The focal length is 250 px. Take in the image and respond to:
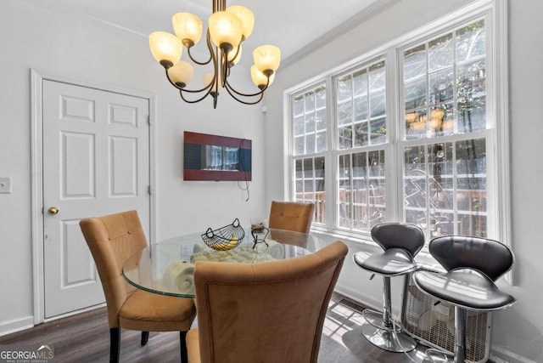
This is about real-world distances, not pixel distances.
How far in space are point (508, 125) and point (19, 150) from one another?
145 inches

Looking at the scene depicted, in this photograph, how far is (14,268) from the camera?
2.09 meters

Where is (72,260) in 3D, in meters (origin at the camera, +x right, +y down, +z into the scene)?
(-1.85, 0.73, 2.34)

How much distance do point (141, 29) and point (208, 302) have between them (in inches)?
117

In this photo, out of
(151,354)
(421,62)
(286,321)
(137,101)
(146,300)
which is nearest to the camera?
(286,321)

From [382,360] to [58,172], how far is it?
3.05m

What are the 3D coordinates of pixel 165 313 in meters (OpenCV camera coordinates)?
(-0.59, 0.73, 1.40)

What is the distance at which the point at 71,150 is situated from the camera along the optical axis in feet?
7.67

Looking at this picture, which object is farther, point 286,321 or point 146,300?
point 146,300

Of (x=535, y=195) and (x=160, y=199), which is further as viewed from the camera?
(x=160, y=199)

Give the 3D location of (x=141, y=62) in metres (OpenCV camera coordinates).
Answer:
(-1.41, -1.28, 2.71)

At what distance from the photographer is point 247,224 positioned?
11.5ft

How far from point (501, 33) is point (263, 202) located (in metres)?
2.96

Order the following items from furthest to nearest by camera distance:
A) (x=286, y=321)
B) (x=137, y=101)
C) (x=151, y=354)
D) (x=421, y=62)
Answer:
(x=137, y=101) → (x=421, y=62) → (x=151, y=354) → (x=286, y=321)

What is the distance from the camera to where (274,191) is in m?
3.64

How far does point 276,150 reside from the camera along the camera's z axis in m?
3.63

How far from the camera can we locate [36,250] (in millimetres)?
2164

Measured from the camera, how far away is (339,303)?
8.30ft

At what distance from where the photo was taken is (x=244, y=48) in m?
3.03

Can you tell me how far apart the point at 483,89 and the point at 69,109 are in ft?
11.3

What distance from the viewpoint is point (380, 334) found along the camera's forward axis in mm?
1988

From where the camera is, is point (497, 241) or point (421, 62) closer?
point (497, 241)

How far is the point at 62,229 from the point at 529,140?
3.66 metres
